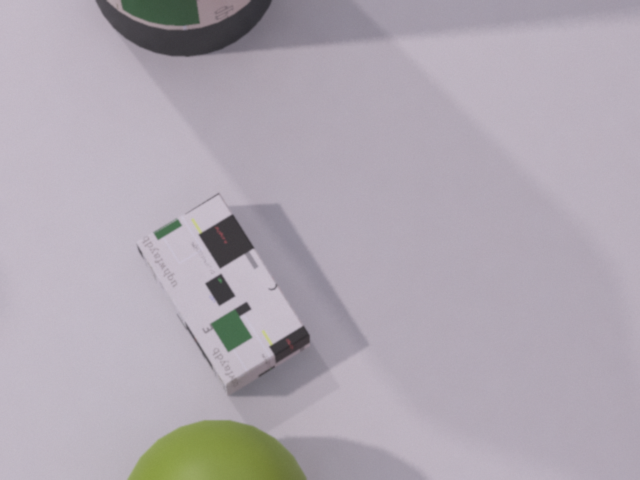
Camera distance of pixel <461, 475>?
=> From the viewpoint of this photo, pixel <461, 475> is 1184mm away.
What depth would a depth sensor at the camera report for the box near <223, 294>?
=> The box near <223, 294> is at a depth of 1177mm.
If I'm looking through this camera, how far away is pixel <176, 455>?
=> Measured from the camera, pixel <176, 455> is 1117mm away.
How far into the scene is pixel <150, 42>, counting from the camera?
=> Pixel <150, 42> lies at roughly 1216mm from the camera.
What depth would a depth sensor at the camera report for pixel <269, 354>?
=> Seen from the camera, pixel <269, 354> lies at a depth of 1170mm.
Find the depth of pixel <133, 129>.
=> From the lens, pixel <133, 129> is about 1221mm away.
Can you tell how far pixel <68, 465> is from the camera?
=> The z-distance from the camera to pixel <68, 465> is 1185mm.
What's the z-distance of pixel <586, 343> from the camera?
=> Judging by eye, pixel <586, 343> is 1197mm from the camera.
